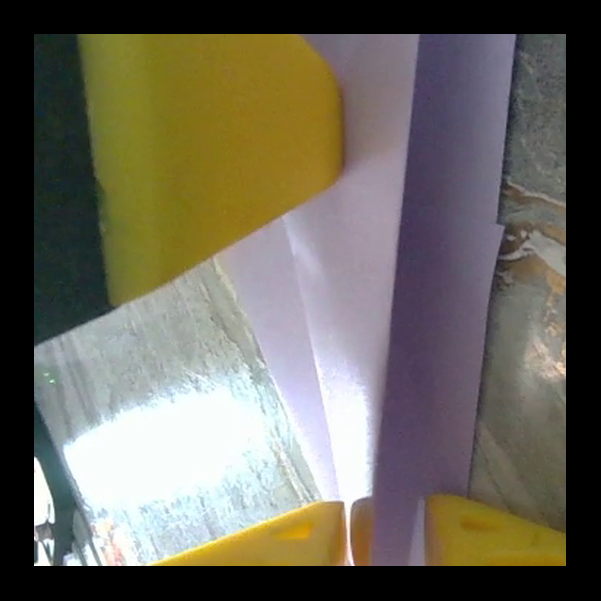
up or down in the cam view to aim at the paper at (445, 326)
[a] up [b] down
[a]
